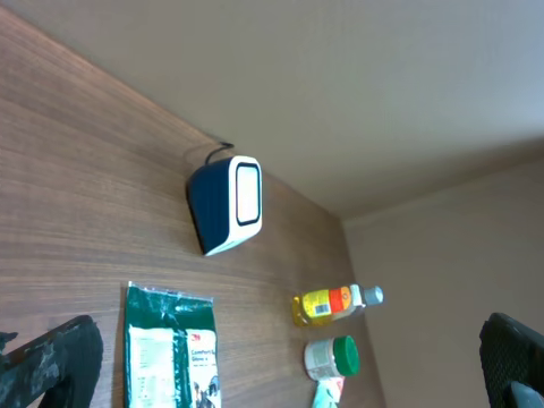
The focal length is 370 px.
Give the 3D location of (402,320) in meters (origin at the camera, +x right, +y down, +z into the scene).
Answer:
(0.370, 0.328, 1.014)

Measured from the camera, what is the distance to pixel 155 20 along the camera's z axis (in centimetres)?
39.2

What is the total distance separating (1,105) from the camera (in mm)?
321

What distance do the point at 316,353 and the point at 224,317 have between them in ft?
0.772

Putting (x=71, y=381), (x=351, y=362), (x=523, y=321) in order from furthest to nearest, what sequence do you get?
1. (x=523, y=321)
2. (x=351, y=362)
3. (x=71, y=381)

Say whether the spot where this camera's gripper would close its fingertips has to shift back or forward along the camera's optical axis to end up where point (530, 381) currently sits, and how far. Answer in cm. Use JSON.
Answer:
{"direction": "back", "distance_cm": 3.0}

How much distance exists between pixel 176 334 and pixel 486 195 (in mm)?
924

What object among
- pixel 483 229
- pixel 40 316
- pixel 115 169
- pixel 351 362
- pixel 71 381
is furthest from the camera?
pixel 483 229

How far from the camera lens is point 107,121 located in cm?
41.9

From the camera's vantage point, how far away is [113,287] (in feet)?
1.177

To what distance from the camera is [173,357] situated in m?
0.380

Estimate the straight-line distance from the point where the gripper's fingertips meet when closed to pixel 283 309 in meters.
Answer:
0.561

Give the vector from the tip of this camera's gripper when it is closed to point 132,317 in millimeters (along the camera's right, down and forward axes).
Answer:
(-139, 76, 267)

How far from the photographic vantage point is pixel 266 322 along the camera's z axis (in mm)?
575

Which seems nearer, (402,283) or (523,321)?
(523,321)

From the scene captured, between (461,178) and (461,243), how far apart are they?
0.179m

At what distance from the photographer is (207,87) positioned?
50.0cm

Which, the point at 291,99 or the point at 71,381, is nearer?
the point at 71,381

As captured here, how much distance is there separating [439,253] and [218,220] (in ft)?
2.519

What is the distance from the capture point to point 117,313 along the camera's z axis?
35.3 cm

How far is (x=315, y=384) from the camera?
0.648 m

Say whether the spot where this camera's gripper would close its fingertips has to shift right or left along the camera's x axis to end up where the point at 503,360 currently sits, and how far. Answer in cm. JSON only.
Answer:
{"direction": "right", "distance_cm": 4.4}

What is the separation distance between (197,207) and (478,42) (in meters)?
0.452

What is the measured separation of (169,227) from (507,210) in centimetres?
90.7

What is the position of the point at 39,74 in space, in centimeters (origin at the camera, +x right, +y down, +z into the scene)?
(-22.2, -12.4, 36.2)

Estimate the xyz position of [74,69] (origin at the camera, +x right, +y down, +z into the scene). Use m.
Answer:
(-0.210, -0.143, 0.401)

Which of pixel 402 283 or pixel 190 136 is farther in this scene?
pixel 402 283
